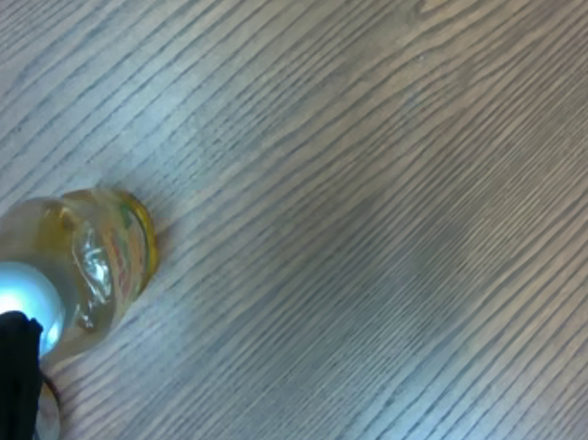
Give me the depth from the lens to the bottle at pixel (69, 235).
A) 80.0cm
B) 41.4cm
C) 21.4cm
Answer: C
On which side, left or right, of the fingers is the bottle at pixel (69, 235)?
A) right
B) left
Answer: B
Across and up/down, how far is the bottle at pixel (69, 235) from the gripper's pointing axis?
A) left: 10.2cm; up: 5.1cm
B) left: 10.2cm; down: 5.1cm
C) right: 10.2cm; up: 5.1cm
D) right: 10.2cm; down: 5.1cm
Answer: B
